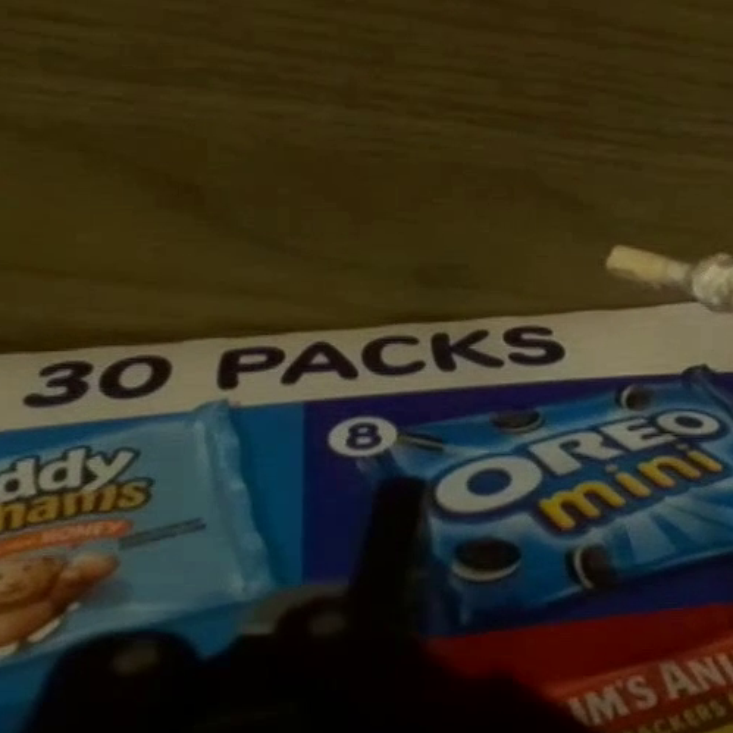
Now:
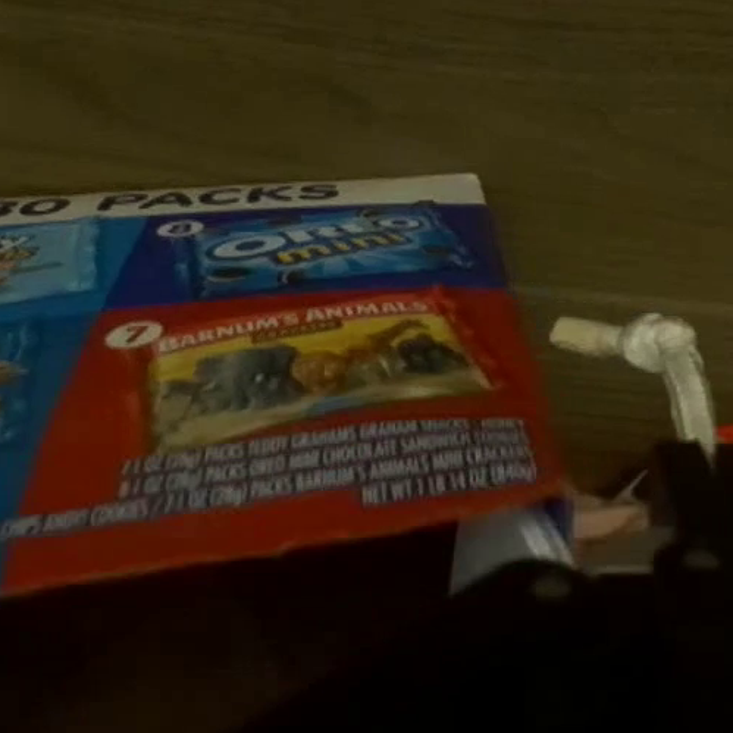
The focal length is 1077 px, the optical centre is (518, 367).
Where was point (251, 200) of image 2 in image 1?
[444, 365]
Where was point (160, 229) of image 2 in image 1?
[333, 438]
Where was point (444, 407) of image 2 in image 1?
out of view
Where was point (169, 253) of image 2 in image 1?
[364, 495]
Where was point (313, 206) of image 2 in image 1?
[542, 380]
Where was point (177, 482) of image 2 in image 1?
out of view
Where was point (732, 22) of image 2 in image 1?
out of view
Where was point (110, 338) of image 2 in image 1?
out of view
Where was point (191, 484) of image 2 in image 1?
out of view
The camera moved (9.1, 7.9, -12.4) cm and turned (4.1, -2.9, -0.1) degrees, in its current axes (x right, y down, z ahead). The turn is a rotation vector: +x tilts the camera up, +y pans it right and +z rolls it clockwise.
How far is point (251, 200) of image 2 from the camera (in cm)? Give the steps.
In image 1: (444, 365)
Lens distortion: small
Corrected for the turn = (444, 365) rotated by (-4.1, 2.9, 0.1) degrees = (498, 442)
Disparity in x = 498 - 251 = 247 px
Pixels from centre = 498 - 518 = -20 px
Depth = (focal length * move right - pixels from centre * move ahead) / disparity = (1077 * 9.1 - (-20) * (-12.4)) / 247 = (9800.7 - 248) / 247 = 9552.7 / 247 = 38.7 cm
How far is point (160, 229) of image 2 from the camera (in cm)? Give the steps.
In image 1: (333, 438)
Lens distortion: small
Corrected for the turn = (333, 438) rotated by (-4.1, 2.9, 0.1) degrees = (387, 515)
Disparity in y = 515 - 229 = 286 px
Pixels from centre = 515 - 367 = 148 px
Depth = (focal length * move down - pixels from centre * move ahead) / disparity = (1077 * 7.9 - 148 * (-12.4)) / 286 = (8508.3 - (-1835.2)) / 286 = 10343.5 / 286 = 36.2 cm
